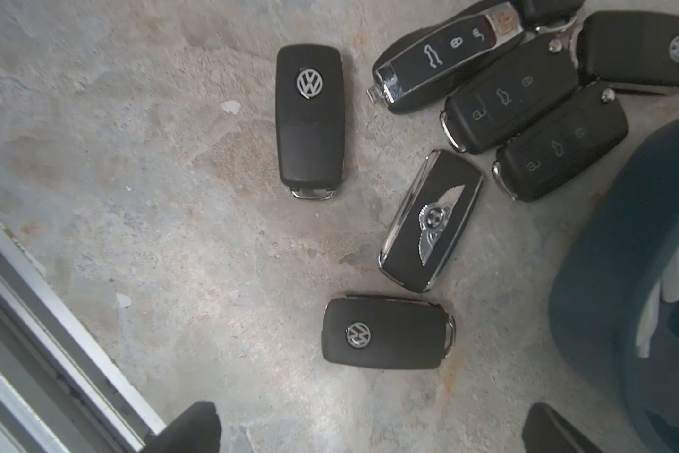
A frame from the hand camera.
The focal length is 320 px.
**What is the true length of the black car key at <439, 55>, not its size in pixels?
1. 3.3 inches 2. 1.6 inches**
1.

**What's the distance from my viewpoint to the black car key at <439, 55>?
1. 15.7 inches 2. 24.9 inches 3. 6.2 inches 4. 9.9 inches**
3.

